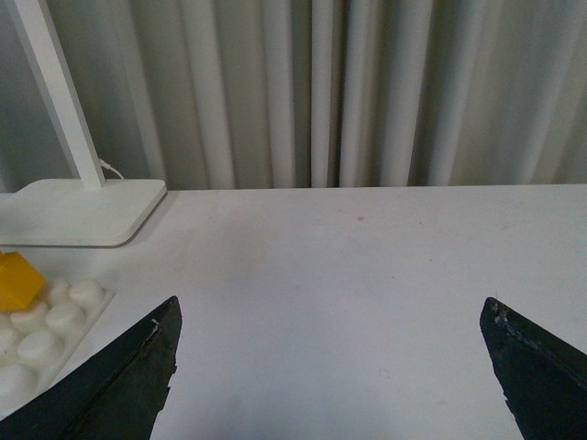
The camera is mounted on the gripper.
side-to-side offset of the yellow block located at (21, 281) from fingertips 232 mm left
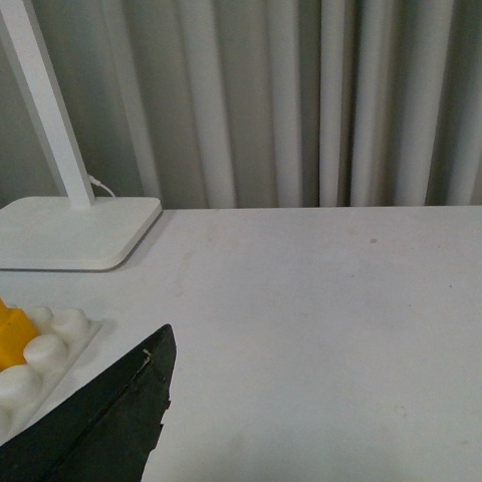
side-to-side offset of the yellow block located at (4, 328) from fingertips 229 mm left
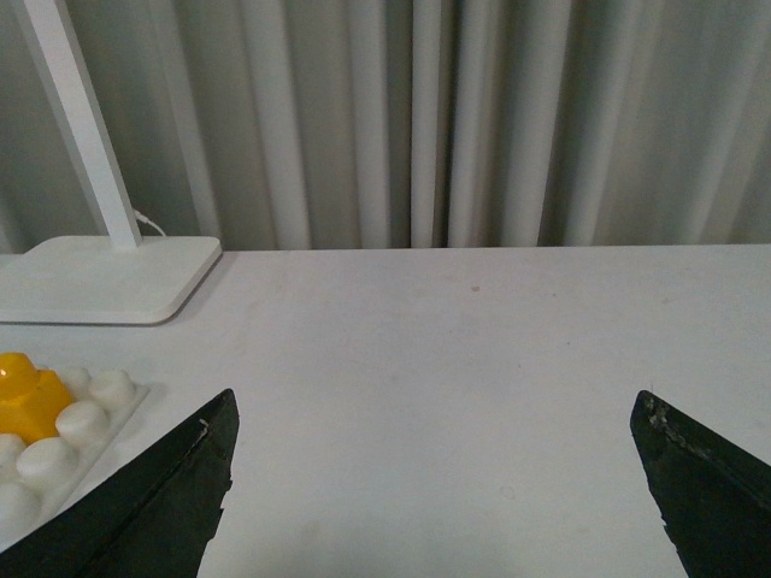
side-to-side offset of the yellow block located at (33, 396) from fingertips 229 mm left
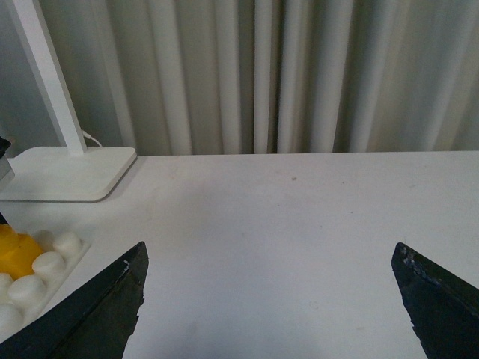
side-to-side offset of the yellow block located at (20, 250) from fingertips 229 mm left
